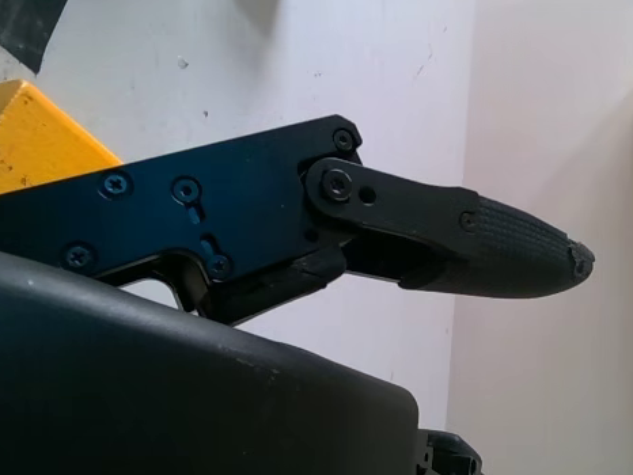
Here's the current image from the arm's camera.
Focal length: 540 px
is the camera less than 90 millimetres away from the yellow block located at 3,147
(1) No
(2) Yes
(1)
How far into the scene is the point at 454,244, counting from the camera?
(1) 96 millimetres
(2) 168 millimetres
(1)
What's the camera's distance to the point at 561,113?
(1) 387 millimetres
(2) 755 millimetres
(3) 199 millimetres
(2)
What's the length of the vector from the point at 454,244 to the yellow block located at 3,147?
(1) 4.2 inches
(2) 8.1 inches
(1)
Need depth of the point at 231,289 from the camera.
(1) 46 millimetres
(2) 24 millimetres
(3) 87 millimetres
(3)
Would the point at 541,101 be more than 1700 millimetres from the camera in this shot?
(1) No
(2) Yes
(1)
